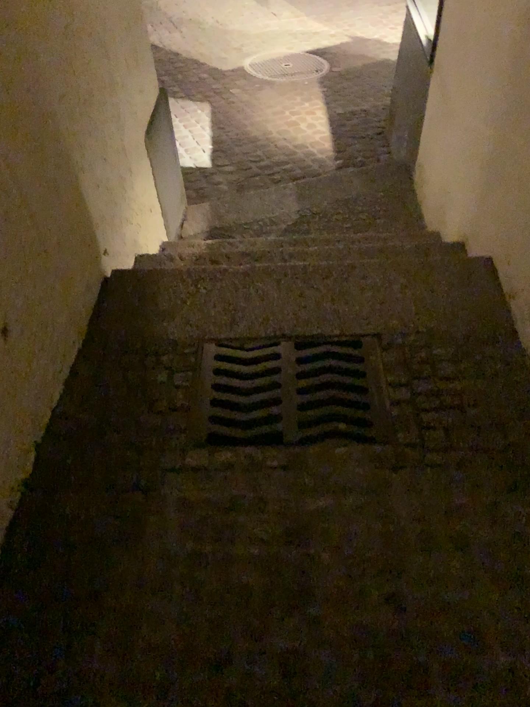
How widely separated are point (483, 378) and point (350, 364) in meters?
0.36

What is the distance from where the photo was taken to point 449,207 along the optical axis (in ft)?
8.13

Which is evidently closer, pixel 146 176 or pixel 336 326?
pixel 336 326

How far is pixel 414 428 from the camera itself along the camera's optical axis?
4.94 ft

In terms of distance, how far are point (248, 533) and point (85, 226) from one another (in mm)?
1031

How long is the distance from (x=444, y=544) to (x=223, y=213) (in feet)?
7.41

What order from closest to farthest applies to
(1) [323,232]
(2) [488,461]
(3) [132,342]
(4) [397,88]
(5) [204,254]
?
(2) [488,461] → (3) [132,342] → (5) [204,254] → (1) [323,232] → (4) [397,88]

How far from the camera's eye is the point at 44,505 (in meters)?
1.38

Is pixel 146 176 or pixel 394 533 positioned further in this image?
pixel 146 176

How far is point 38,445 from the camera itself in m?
1.48

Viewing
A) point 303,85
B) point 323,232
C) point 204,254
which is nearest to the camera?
point 204,254

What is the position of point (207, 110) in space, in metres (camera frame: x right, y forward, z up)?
(-0.42, 4.33, 1.75)

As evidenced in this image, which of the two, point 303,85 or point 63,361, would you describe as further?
point 303,85

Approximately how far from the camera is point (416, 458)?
1.44 meters

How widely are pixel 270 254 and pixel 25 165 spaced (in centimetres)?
116

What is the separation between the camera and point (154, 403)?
159cm

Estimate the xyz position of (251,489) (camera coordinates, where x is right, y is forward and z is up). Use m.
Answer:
(-0.03, 1.39, -0.34)

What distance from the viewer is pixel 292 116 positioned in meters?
4.27

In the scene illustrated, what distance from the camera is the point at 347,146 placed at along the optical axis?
388cm

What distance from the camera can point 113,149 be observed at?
201 cm

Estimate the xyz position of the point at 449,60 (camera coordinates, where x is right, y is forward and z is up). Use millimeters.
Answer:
(796, 2496, 1220)

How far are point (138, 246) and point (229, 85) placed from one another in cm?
290

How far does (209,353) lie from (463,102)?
1.46m
